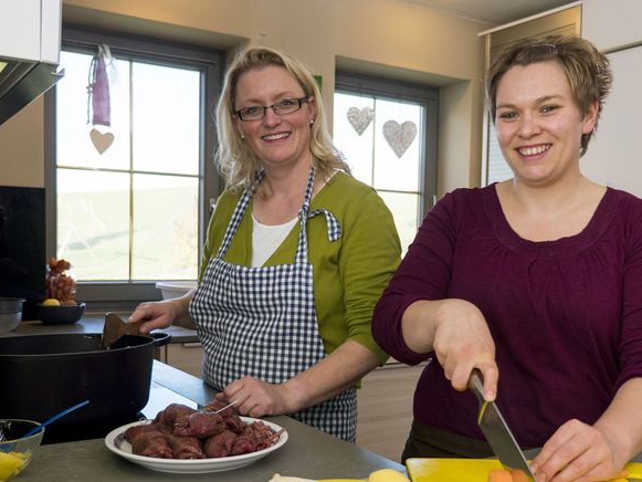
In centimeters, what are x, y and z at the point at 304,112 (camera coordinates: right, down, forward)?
(-3, -27, 148)

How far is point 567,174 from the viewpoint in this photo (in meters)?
1.20

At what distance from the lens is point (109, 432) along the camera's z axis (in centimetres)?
101

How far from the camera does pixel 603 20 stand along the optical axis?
3.13 meters

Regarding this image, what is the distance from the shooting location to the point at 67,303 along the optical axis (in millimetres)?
2550

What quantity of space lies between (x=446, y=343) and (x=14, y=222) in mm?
2106

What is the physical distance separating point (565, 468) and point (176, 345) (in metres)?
2.02

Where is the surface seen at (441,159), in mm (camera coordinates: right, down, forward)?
(703, -474, 4113)

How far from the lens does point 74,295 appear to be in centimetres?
283

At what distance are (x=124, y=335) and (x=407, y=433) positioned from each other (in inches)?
89.7

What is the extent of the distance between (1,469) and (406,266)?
2.30 feet

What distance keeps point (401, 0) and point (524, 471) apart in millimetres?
3208

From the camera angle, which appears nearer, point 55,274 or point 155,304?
point 155,304

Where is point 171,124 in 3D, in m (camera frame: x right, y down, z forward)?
(-0.70, -0.55, 3.34)

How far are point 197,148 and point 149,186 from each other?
0.30m

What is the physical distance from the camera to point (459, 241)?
1.28m

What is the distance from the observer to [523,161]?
1.18m

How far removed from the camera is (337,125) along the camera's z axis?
3747 mm

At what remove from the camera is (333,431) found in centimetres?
141

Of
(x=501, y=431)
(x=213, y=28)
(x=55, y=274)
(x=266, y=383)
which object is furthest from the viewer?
(x=213, y=28)

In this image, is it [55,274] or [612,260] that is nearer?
[612,260]

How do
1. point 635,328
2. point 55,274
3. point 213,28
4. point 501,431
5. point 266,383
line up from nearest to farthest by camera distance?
point 501,431 → point 635,328 → point 266,383 → point 55,274 → point 213,28

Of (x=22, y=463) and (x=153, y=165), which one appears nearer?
(x=22, y=463)
